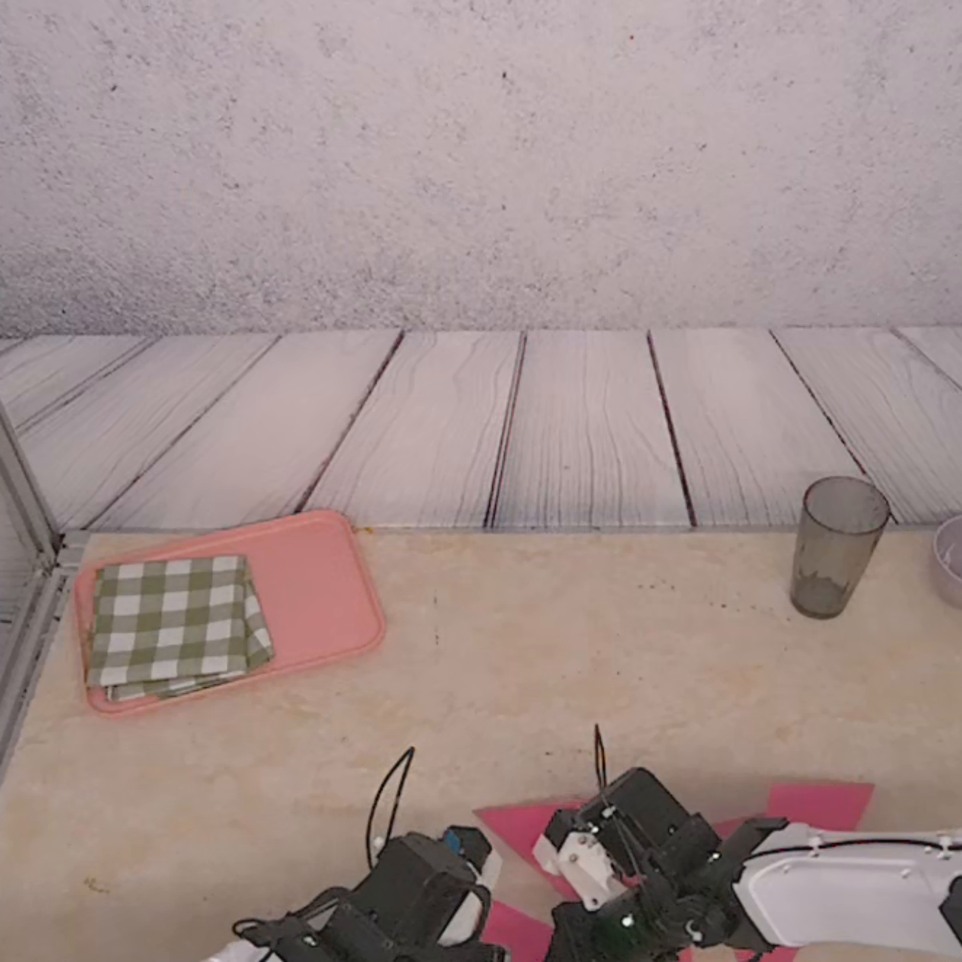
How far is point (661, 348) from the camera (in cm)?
110.3
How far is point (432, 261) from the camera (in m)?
1.031
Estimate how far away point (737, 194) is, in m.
0.980
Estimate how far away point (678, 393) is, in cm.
114.4
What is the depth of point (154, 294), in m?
1.053
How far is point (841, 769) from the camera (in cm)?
104.3
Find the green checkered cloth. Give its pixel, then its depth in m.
(157, 630), 1.139 m
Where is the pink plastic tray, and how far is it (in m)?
(317, 574), 1.206 m
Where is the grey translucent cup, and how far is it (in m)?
(840, 527), 1.070 m
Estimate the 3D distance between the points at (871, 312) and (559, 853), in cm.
61.0
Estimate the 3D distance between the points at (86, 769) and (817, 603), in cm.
75.1
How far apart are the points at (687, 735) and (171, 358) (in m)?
0.640
